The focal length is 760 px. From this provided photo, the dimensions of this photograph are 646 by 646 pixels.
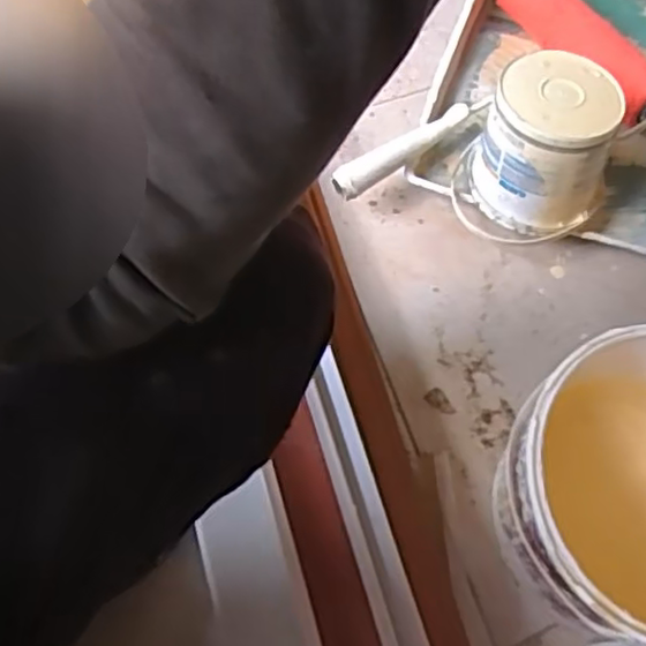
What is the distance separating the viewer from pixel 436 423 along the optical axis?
655 mm

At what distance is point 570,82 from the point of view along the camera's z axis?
581 millimetres

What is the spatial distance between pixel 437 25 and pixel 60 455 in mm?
621

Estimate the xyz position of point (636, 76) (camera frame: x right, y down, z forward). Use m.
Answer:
(0.298, -0.232, 0.657)

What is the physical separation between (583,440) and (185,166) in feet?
1.683

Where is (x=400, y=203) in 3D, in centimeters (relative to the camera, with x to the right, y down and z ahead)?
(7.6, -11.7, 72.3)

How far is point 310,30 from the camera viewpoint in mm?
213

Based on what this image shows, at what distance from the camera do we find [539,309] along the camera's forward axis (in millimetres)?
678

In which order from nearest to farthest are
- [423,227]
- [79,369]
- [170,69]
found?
[170,69] → [79,369] → [423,227]

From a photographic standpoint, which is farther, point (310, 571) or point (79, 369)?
point (310, 571)

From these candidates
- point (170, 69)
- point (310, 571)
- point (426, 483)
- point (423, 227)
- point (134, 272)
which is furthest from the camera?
point (423, 227)

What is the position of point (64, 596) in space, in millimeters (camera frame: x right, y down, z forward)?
(-105, 109, 372)

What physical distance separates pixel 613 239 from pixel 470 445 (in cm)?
22.2

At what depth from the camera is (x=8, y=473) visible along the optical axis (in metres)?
0.361

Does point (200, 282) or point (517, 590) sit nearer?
point (200, 282)

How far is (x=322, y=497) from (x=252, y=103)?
1.290 feet

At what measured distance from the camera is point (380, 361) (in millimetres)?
669

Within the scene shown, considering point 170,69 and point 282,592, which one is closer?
point 170,69

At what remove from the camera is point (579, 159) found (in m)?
0.568

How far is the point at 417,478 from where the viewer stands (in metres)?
0.644

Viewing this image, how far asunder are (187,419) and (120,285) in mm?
97

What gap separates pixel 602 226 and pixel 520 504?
0.287 meters

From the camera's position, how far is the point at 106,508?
36.1 cm
